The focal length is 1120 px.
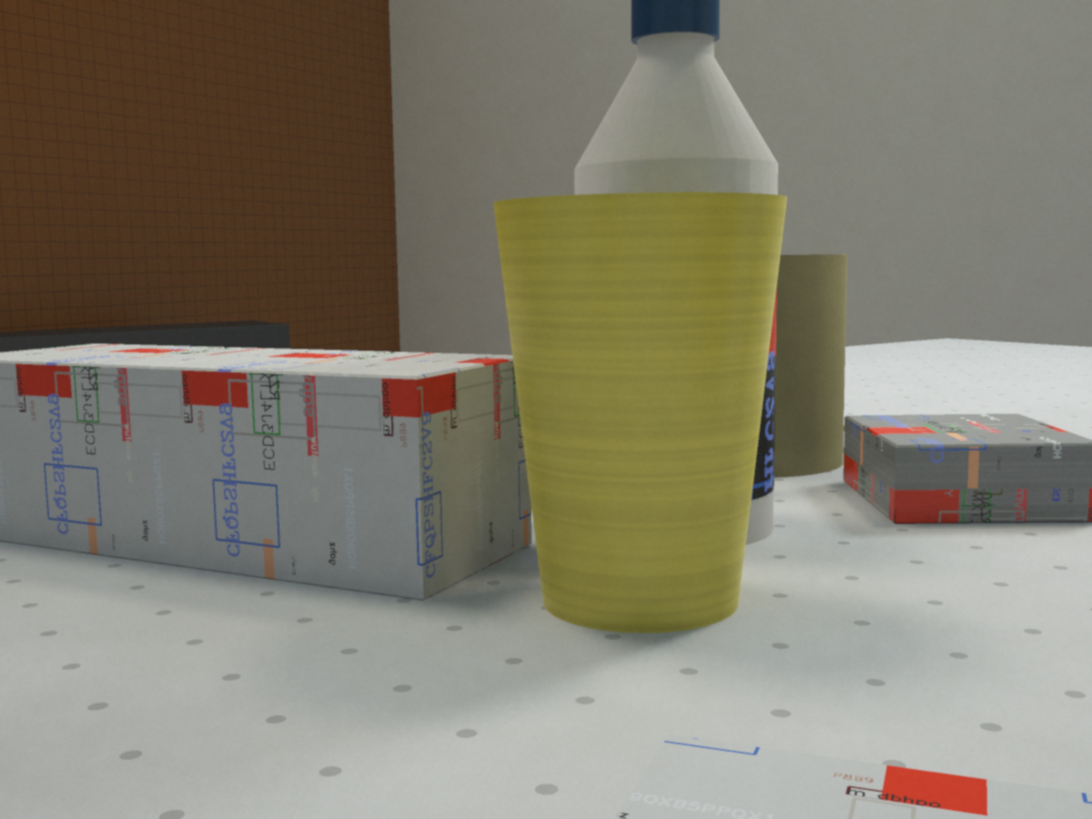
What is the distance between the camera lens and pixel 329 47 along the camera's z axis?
170.55 inches

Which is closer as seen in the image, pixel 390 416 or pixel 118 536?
pixel 390 416

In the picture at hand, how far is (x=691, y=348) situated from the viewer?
273 millimetres

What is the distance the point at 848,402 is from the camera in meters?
0.73

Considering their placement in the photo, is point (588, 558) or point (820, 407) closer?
point (588, 558)

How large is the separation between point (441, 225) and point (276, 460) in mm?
4374

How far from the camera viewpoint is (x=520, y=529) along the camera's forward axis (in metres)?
0.37

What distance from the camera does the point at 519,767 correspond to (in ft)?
0.70

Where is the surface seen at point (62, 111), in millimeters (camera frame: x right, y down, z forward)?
(-1446, -891, 3345)

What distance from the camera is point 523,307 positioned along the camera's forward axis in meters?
0.29

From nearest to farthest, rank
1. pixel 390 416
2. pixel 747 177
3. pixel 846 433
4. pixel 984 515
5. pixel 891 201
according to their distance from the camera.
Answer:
pixel 390 416 → pixel 747 177 → pixel 984 515 → pixel 846 433 → pixel 891 201

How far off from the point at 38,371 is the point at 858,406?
500 millimetres

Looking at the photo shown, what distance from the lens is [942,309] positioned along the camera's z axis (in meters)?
3.66

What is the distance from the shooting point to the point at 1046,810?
7.66 inches

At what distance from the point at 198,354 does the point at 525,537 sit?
13.3 centimetres

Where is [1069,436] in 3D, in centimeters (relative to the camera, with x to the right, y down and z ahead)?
(19.2, 1.0, 41.1)

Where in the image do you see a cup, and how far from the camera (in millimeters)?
[641,395], 275 millimeters

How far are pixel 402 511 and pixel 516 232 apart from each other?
0.09 m
